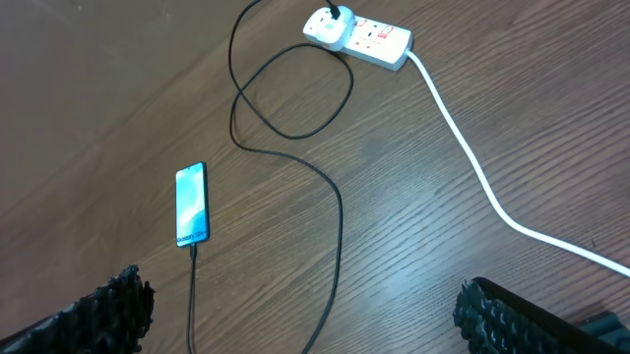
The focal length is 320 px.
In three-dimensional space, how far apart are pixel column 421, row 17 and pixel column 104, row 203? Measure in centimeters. Around 77.2 cm
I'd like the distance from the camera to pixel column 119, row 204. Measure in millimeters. Around 718 mm
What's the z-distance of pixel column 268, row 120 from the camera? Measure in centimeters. Around 60.5 cm
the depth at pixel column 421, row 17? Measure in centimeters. Around 53.0 cm
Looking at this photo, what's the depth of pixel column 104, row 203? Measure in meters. Around 0.740 m
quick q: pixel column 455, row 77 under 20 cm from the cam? No
